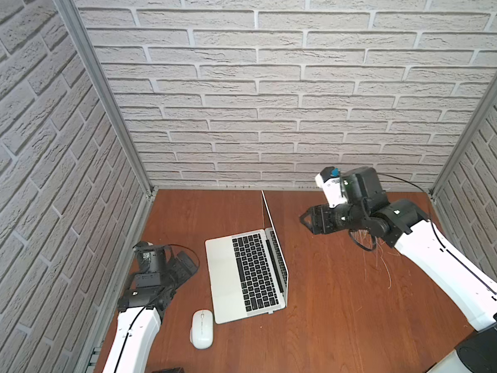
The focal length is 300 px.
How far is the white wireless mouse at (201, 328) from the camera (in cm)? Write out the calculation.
Real span ≈ 10.9 cm
Edges: (201, 308), (201, 348)
Span in pixels = 348 - 308 = 40 px
Distance from the camera = focal length · real span / span in pixels = 300 · 10.9 / 40 = 81.8 cm
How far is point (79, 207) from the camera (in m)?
0.839
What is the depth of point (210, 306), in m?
0.914
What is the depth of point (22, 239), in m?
0.647
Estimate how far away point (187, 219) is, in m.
1.132
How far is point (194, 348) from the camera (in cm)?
83.1
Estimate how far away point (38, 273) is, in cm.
69.2
